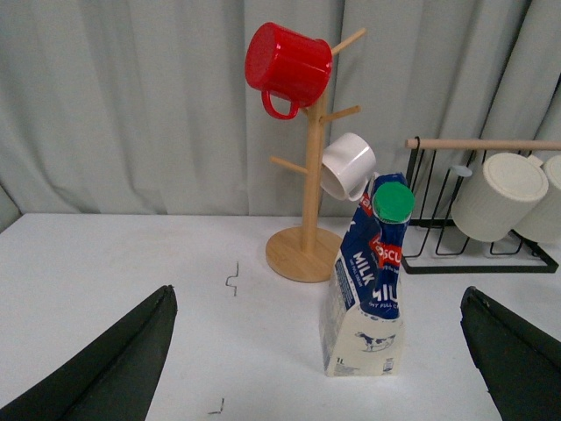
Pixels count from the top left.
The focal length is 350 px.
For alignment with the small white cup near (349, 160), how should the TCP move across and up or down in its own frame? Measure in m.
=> 0.082 metres right, then 0.098 metres down.
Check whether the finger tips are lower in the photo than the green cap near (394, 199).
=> Yes.
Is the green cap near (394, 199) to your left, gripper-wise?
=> No.
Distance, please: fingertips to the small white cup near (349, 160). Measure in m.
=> 0.380 metres.
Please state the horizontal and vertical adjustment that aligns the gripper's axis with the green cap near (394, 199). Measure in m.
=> 0.079 metres right, then 0.054 metres down.
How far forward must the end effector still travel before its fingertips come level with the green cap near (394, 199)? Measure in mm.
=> 162 millimetres.
